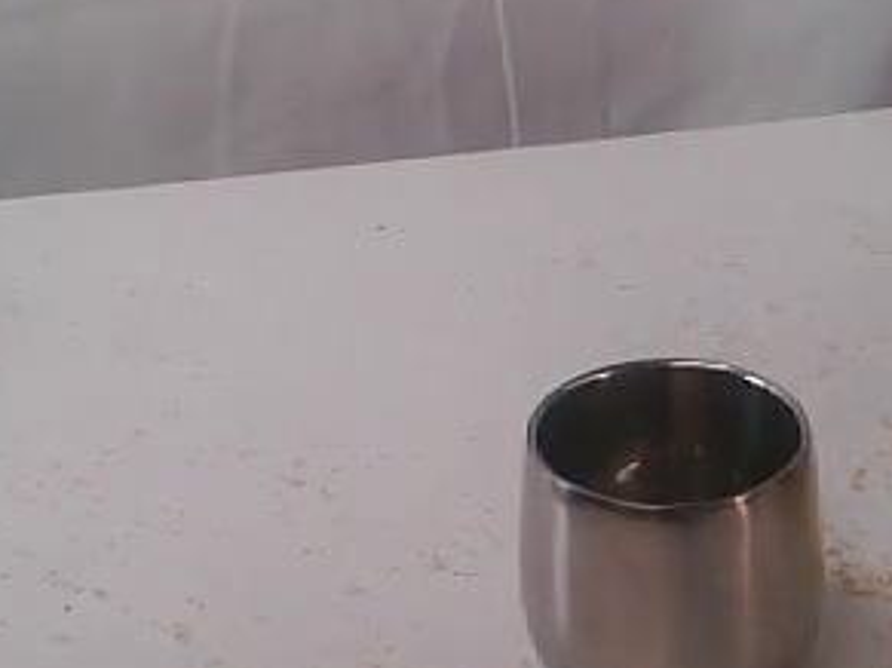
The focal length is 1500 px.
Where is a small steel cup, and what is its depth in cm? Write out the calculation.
Pixel: (614, 470)
Opposite edges: (522, 550), (819, 550)
Size in pixels = 819 - 522 = 297 px
True size ~ 7.0 cm
Depth = focal length * true size / size in pixels = 1500 * 7.0 / 297 = 35.4 cm
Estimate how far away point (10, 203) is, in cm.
73.6
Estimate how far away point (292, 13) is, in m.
0.764
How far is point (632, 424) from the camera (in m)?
0.387
